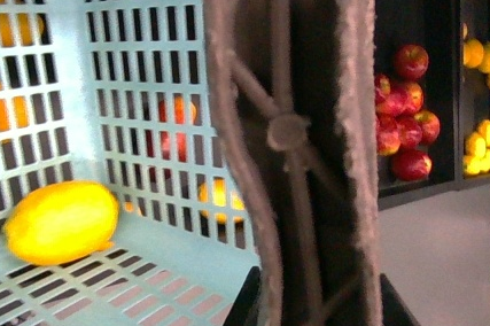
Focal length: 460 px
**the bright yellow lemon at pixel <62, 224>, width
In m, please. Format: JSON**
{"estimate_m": 0.054}

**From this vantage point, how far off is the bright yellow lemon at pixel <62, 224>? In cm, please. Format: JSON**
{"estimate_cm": 31.0}

